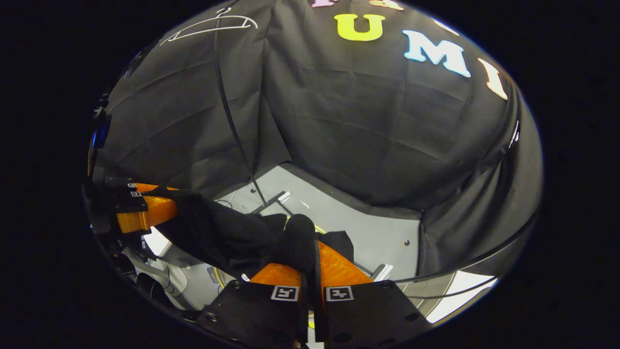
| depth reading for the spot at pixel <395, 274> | 22.8 inches |
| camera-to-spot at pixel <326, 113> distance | 29.5 inches |
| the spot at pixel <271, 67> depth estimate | 27.5 inches |
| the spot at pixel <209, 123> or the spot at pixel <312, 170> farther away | The spot at pixel <312, 170> |
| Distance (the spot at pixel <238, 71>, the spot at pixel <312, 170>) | 35.8 inches |
